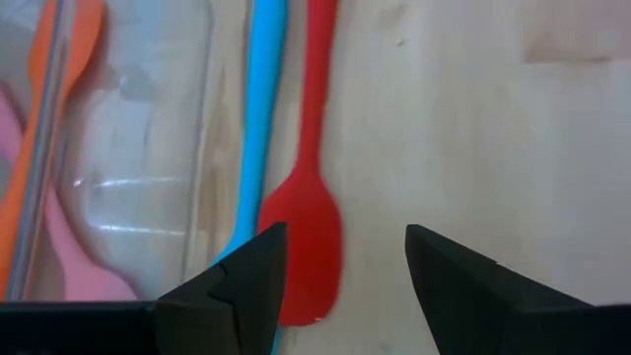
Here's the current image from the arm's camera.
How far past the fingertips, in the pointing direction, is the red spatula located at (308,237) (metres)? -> About 0.035 metres along the axis.
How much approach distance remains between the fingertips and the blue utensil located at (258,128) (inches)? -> 2.4 inches forward.
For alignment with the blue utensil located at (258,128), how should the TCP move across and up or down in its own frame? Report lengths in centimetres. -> Move 4.0 centimetres left and 2.5 centimetres up.
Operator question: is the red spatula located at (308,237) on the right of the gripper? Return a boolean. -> False
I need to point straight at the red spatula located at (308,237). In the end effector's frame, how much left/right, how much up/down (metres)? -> Move 0.015 metres left and 0.021 metres down.
